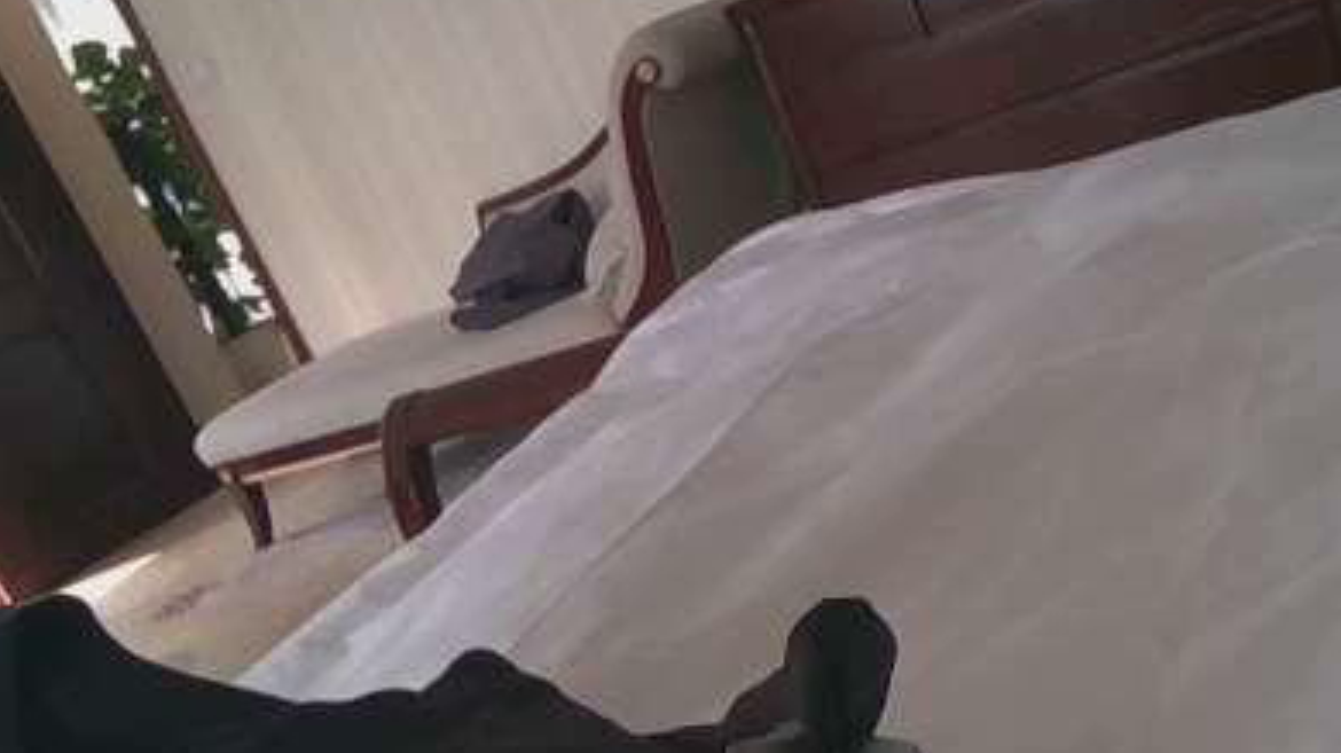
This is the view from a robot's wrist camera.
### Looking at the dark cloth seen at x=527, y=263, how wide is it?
Approx. 0.4 meters

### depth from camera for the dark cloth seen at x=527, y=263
Approx. 3.3 meters

